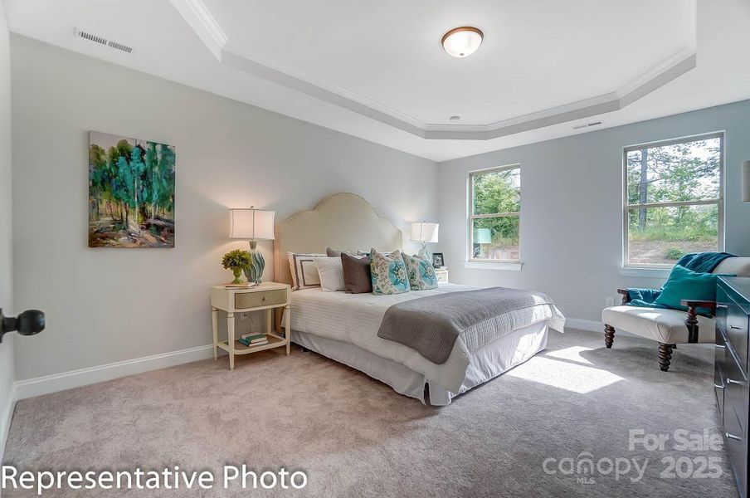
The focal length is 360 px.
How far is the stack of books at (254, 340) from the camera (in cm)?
321.9
